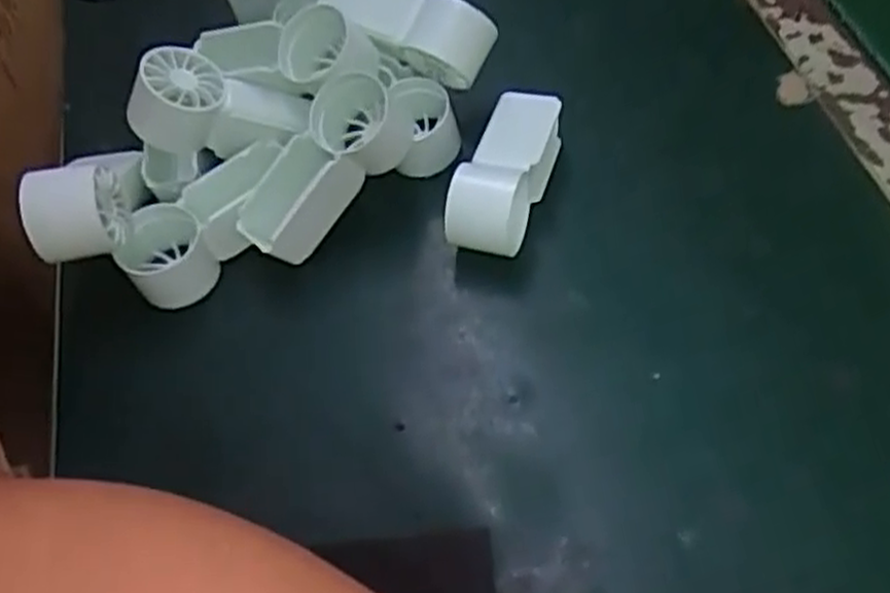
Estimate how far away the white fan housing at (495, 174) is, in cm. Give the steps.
Edges: (533, 94), (474, 251)
Actual size ≈ 8.1 cm
Size in pixels = √((533 - 474)² + (251 - 94)²) = 168 px
Focal length ≈ 810 px
Depth = focal length × actual size / size in pixels = 810 × 8.1 / 168 = 39.1 cm
